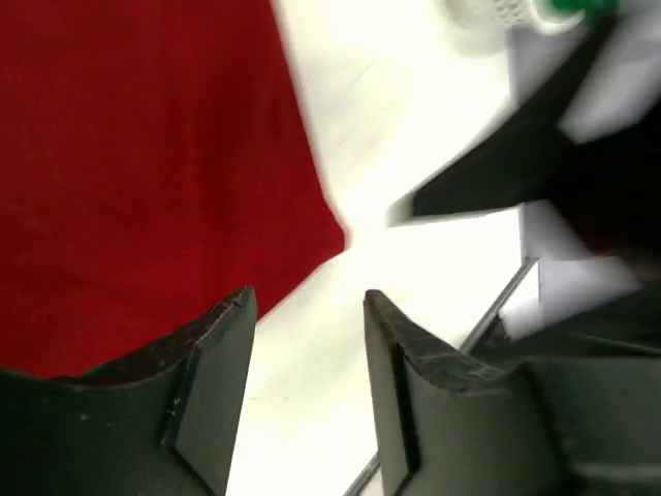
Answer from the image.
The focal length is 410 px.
Q: What's the length of the vector from the surface at 455,48 to the surface at 220,247? Answer in a sentence.
A: That's roughly 36.8 cm.
Q: What's the length of the vector from the surface at 489,178 to the surface at 624,53? Answer in a sentence.
A: That's roughly 6.3 cm.
Q: What's the length of the vector from the surface at 144,47 to the surface at 432,321? Answer in a sentence.
A: That's roughly 38.2 cm.
Q: What's the distance to the surface at 432,321 from the camera position? Tell me briefly.
A: Around 45.9 cm.
Q: Could you estimate how far the surface at 624,53 is from the camera? Tell me briefly.
A: Approximately 14.7 cm.
Q: Is the surface at 220,247 at a shallower depth than the surface at 455,48?
A: Yes
Q: how far away is the surface at 144,47 from the camera in this shot
Tell me briefly.
A: Around 19.2 cm.
